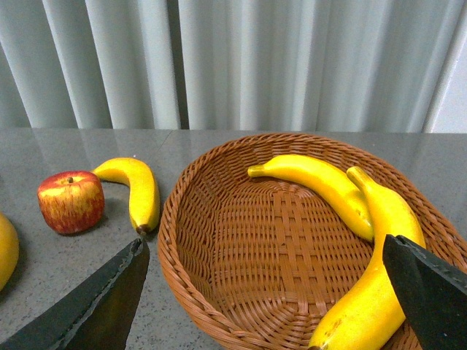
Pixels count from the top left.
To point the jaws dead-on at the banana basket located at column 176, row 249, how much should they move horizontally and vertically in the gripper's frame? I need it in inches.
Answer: Left 2.2in, down 3.8in.
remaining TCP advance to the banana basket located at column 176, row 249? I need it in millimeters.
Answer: Roughly 98mm.
